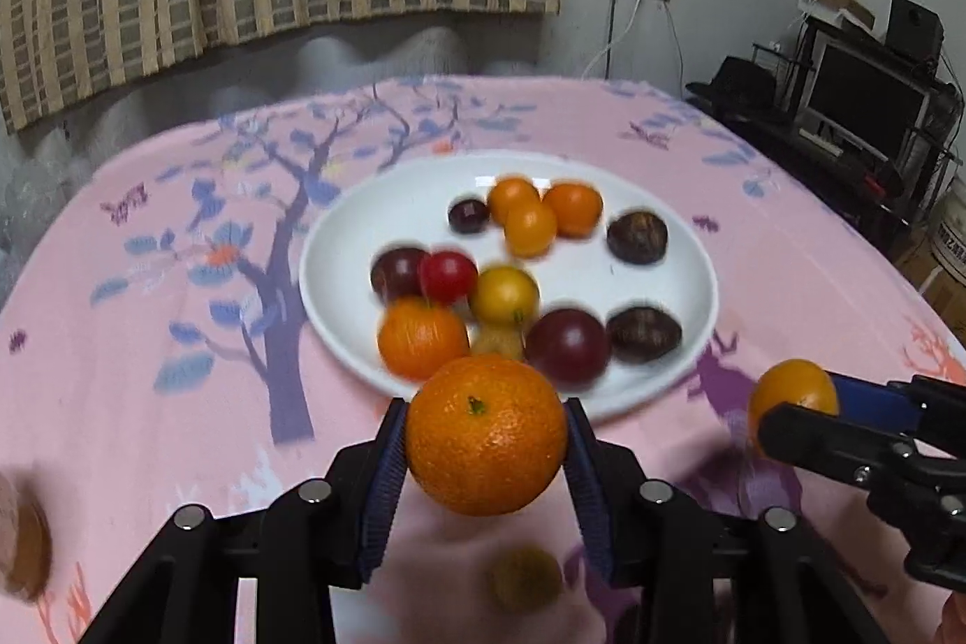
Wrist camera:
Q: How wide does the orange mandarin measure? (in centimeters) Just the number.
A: 4.2
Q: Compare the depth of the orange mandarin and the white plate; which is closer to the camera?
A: orange mandarin
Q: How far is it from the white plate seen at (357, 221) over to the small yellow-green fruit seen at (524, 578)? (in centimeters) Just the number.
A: 24.4
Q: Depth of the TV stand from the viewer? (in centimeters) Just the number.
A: 83.6
